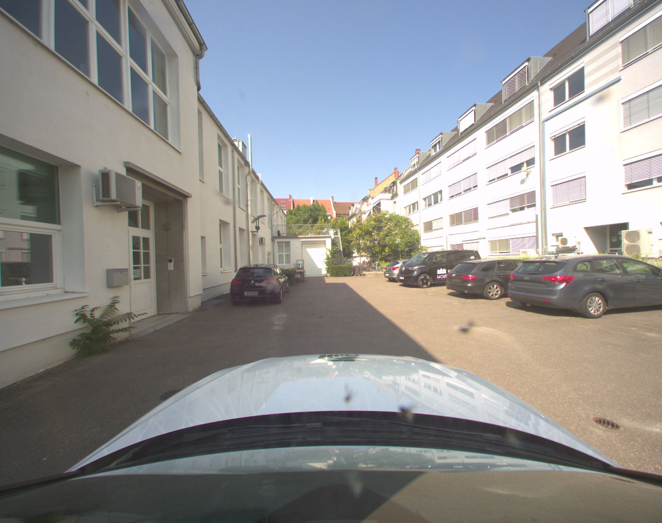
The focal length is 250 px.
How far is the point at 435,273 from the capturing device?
12.8m

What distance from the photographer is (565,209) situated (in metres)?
15.1

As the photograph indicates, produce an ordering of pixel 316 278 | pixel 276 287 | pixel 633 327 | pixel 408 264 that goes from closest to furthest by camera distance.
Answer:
pixel 633 327, pixel 276 287, pixel 408 264, pixel 316 278

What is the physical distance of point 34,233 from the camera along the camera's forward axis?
3.77 metres

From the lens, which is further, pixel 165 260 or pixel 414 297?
pixel 414 297

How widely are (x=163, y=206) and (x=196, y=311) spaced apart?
3214mm

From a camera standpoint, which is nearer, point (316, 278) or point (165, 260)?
point (165, 260)

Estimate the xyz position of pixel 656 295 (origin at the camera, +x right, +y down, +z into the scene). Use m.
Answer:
(7.88, 0.87, 6.09)

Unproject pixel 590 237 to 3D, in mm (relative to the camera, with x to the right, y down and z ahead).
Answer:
(14682, -1259, 14252)

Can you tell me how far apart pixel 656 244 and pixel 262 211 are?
23.1m

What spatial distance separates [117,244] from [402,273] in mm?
11748

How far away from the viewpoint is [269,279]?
8407mm

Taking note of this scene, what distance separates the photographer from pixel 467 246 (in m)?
23.8

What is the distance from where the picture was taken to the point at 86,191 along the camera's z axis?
13.7 ft

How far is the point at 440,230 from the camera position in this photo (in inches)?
1103

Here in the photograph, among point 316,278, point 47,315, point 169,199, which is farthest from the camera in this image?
point 316,278

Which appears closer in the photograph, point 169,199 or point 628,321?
point 628,321

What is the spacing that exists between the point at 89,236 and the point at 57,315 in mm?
1306

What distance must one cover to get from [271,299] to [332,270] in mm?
13842

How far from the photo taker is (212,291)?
34.7 ft

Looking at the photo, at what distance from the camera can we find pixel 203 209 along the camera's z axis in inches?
382

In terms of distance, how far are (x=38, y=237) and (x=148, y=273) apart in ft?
10.2

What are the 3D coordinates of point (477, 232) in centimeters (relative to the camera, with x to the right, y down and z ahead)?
(1275, -246, 2232)
